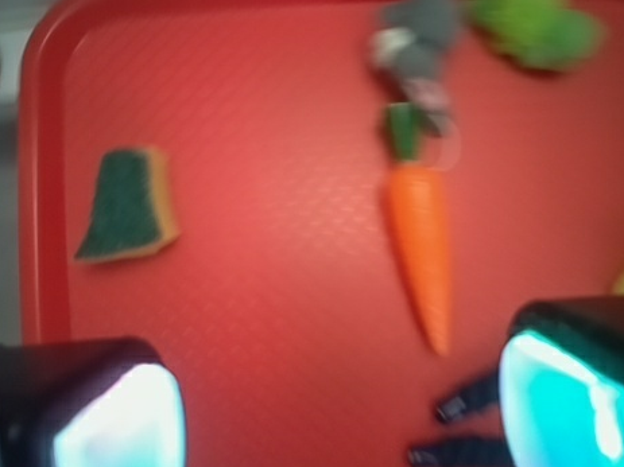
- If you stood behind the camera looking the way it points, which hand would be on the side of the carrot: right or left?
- Right
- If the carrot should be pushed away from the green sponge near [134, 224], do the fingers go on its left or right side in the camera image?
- Left
